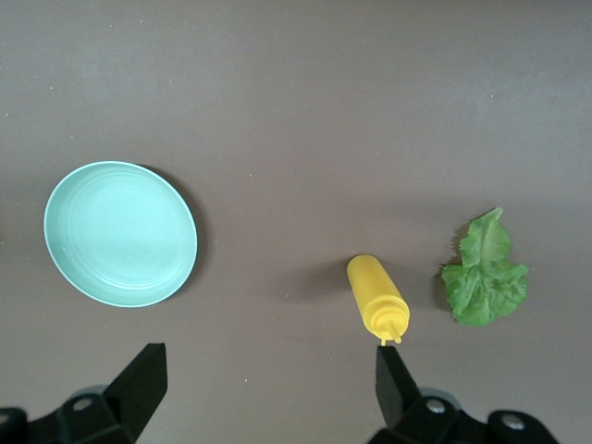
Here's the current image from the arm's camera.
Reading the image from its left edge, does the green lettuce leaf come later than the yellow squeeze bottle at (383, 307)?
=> Yes
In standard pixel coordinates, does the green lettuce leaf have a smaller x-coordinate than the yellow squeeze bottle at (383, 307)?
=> No
